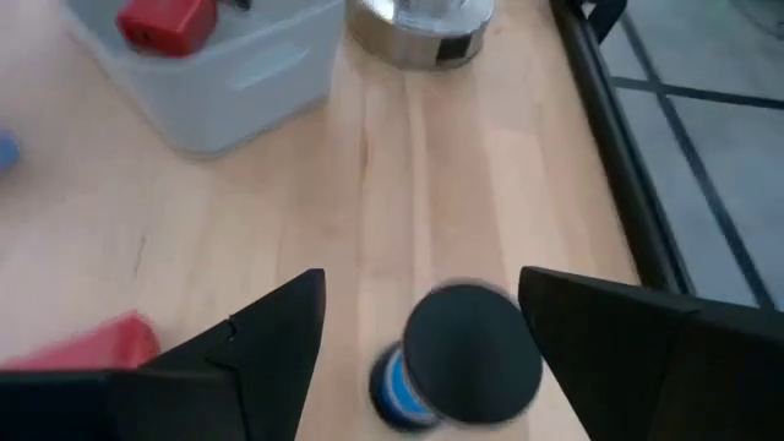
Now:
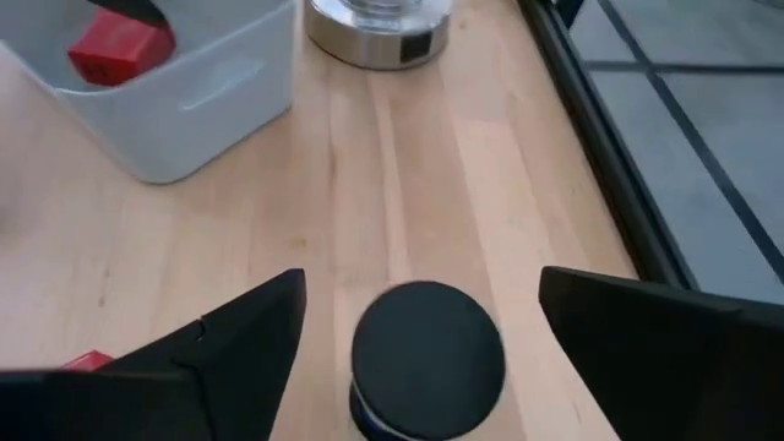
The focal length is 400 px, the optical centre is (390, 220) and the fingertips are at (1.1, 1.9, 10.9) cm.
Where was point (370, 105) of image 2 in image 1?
[404, 102]
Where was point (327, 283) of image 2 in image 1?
[353, 274]
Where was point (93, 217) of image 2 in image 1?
[131, 183]
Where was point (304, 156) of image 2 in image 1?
[338, 144]
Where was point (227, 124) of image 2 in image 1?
[268, 107]
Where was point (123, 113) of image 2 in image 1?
[169, 86]
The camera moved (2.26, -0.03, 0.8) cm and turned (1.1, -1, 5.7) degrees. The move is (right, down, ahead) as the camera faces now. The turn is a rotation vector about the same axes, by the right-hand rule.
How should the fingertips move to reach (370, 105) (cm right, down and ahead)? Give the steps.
Match in image 1: (404, 102)
Lens distortion: small
Corrected for the turn = (404, 102) rotated by (-1.1, 1, -5.7) degrees = (400, 109)
Shift in x = 400 - 370 = 30 px
Pixels from centre = 400 - 390 = 10 px
Depth = (focal length * move right - pixels from centre * move ahead) / shift = (400 * 2.26 - 10 * 0.8) / 30 = (904 - 8) / 30 = 896 / 30 = 29.9 cm
Right of the camera = (x - centre x) * depth / focal length = (370 - 390) * 29.9 / 400 = -1.5 cm
Down from the camera = (y - centre y) * depth / focal length = (105 - 220) * 29.9 / 400 = -8.6 cm
From the fingertips = (right, down, depth) - fingertips = (-1.5, -8.6, 29.9) - (1.1, 1.9, 10.9) = (-2.6, -10.5, 19.0) cm
Between the fingers? no
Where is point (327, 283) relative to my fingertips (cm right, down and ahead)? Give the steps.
Match in image 1: (353, 274)
Lens distortion: small
Corrected for the turn = (353, 274) rotated by (-1.1, 1, -5.7) degrees = (366, 285)
Shift in x = 366 - 327 = 39 px
Pixels from centre = 366 - 390 = -24 px
Depth = (focal length * move right - pixels from centre * move ahead) / shift = (400 * 2.26 - (-24) * 0.8) / 39 = (904 - (-19.2)) / 39 = 923.2 / 39 = 23.7 cm
Right of the camera = (x - centre x) * depth / focal length = (327 - 390) * 23.7 / 400 = -3.7 cm
Down from the camera = (y - centre y) * depth / focal length = (283 - 220) * 23.7 / 400 = 3.7 cm
From the fingertips = (right, down, depth) - fingertips = (-3.7, 3.7, 23.7) - (1.1, 1.9, 10.9) = (-4.8, 1.8, 12.8) cm
Between the fingers? no
